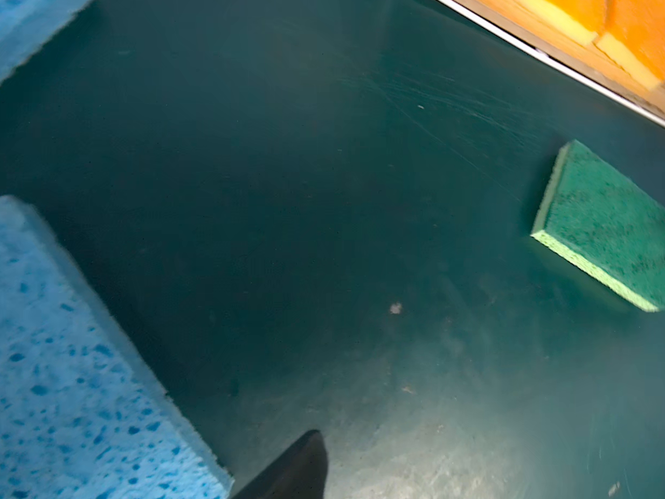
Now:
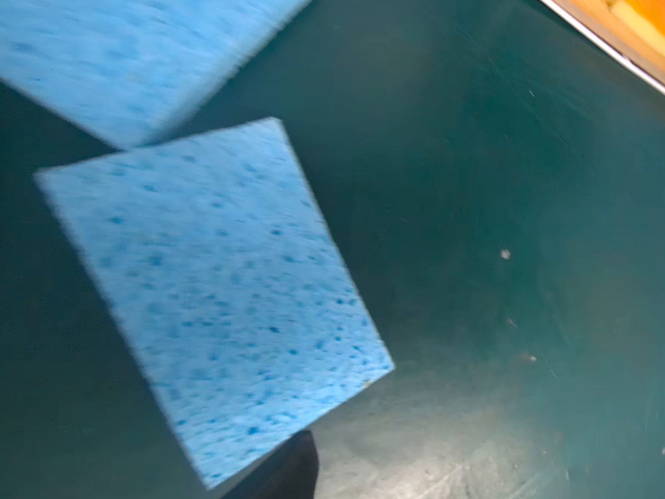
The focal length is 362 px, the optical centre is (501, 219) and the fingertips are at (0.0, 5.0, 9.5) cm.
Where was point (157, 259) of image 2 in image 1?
out of view
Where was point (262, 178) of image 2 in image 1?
out of view
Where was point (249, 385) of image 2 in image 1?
out of view
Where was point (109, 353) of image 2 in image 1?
out of view
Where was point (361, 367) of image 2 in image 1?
out of view
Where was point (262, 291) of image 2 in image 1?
out of view
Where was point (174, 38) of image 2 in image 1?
out of view
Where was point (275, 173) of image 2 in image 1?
[7, 274]
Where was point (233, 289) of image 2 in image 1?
out of view
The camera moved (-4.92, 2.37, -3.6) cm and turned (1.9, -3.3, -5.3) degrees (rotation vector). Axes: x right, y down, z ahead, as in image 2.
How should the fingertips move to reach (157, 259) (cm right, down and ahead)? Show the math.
Match in image 1: out of view, so can't triangulate
Estimated depth ≈ 13.3 cm
Right of the camera ≈ -12.7 cm
Down from the camera ≈ 1.3 cm
From the fingertips = (right, down, depth) - fingertips = (-12.7, 1.3, 13.3) - (0.0, 5.0, 9.5) = (-12.7, -3.7, 3.8) cm
Would closing now pinch that exact spot? no
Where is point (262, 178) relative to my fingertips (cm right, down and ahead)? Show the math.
Match in image 1: out of view, so can't triangulate
Estimated depth ≈ 15.2 cm
Right of the camera = (x - centre x) · depth / focal length = (262 - 501) · 15.2 / 362 = -10.0 cm
Down from the camera = (y - centre y) · depth / focal length = (178 - 219) · 15.2 / 362 = -1.7 cm
From the fingertips = (right, down, depth) - fingertips = (-10.0, -1.7, 15.2) - (0.0, 5.0, 9.5) = (-10.0, -6.7, 5.7) cm
Would closing now pinch that exact spot? no
